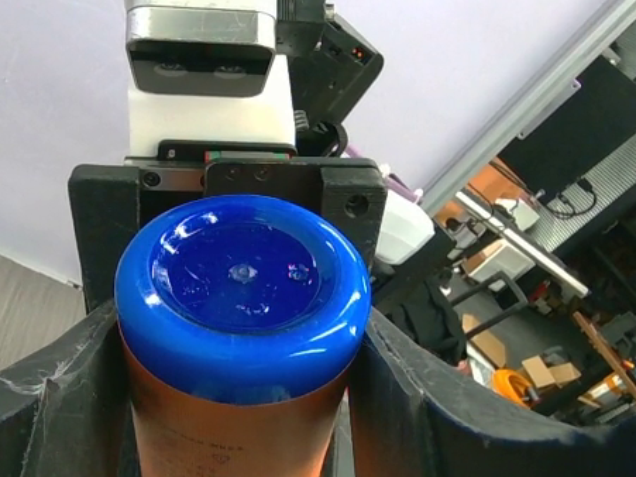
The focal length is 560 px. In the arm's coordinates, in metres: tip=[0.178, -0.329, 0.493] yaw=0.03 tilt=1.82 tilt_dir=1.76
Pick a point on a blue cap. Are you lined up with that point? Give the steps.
Blue cap: at (244, 294)
Where the gripper would land if lowered vertically: below the picture
Gap right in the picture ≈ -0.012 m
Gap up in the picture ≈ -0.026 m, after correcting for the viewing angle (in raw pixels, the point is above the landing spot)
Picture right, in the arm's axes = (cos(yaw), sin(yaw)) = (cos(0.03), sin(0.03)) = (1.000, 0.030)
Picture up, in the arm's axes = (-sin(yaw), cos(yaw)) = (-0.030, 1.000)
Move = gap right · picture right + gap up · picture up = -0.012 · (1.000, 0.030) + (-0.026) · (-0.030, 1.000) = (-0.011, -0.026) m
New position = tip + move = (0.178, -0.329) + (-0.011, -0.026) = (0.167, -0.355) m
Length of the move = √((-0.011)² + (-0.026)²) = 0.028 m
Lined up (within 0.02 m)? 0.028 ≥ 0.02, so no
